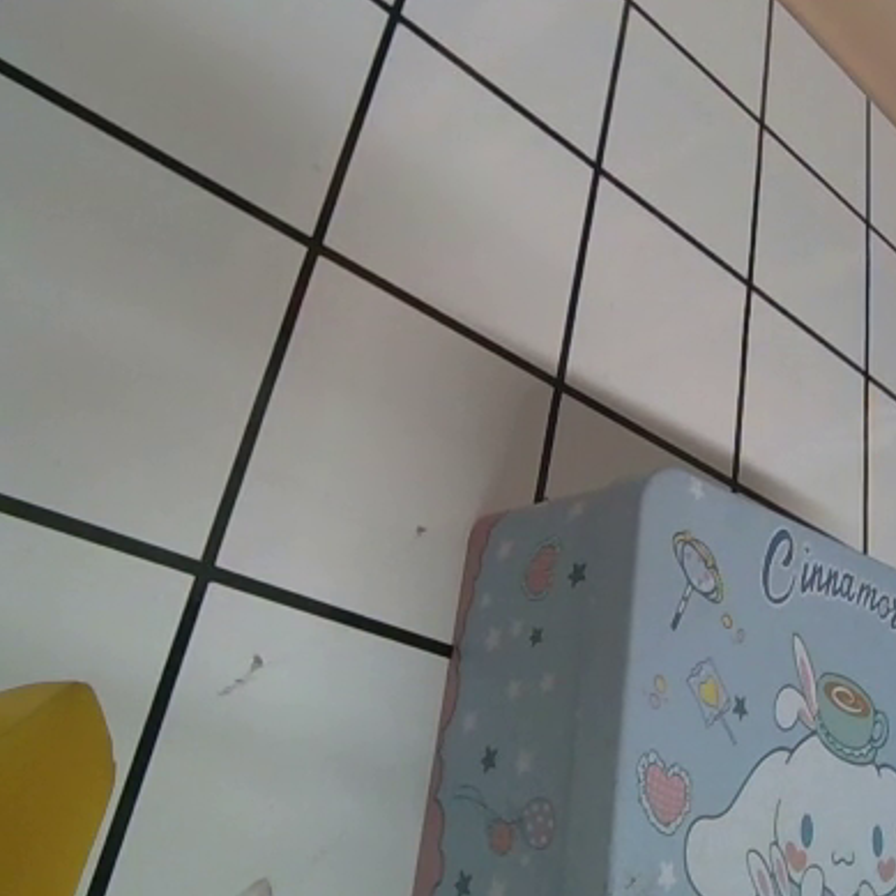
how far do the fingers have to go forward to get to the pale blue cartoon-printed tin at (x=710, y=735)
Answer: 0.093 meters
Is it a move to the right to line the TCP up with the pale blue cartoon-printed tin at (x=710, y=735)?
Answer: Yes
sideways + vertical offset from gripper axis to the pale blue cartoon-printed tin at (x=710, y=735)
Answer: 0.039 meters right, 0.101 meters down
